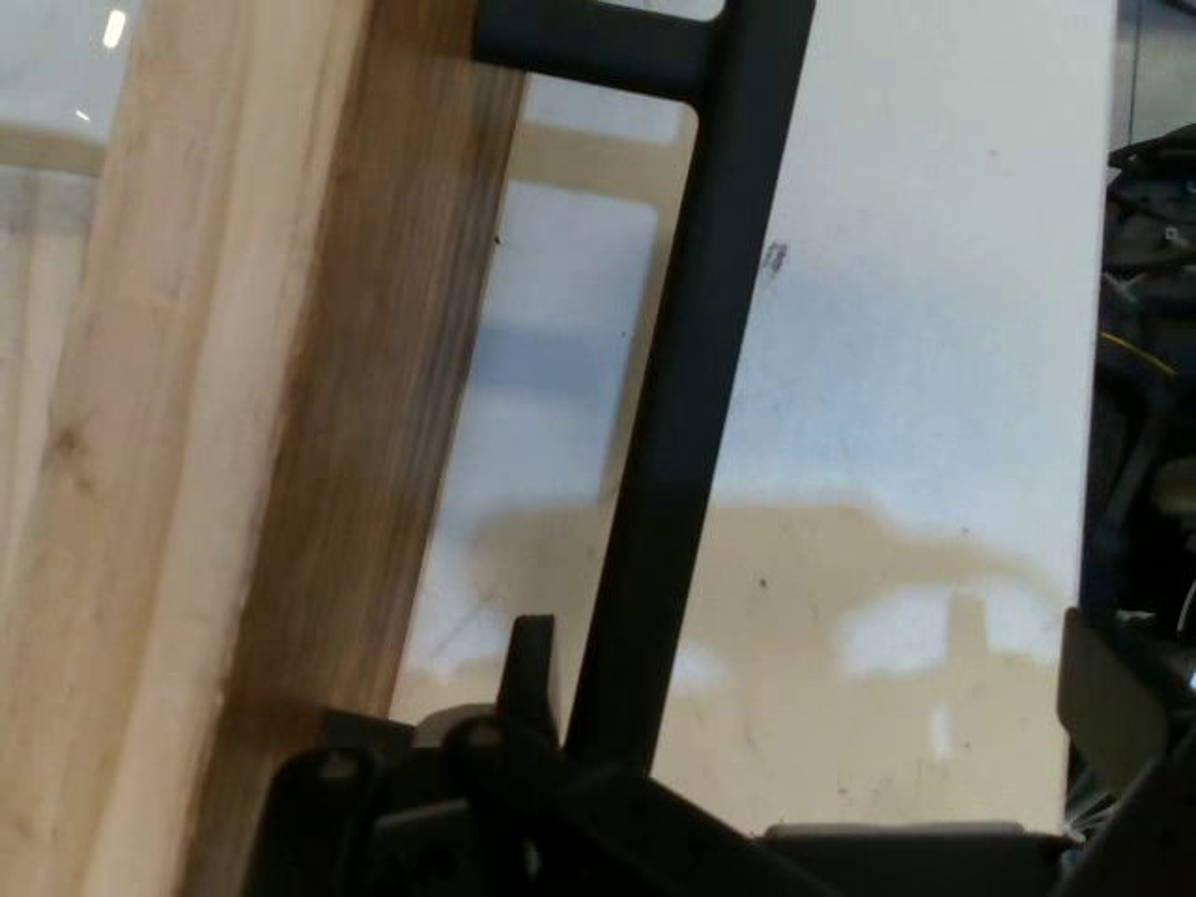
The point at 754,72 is 0.10 meters above the table.
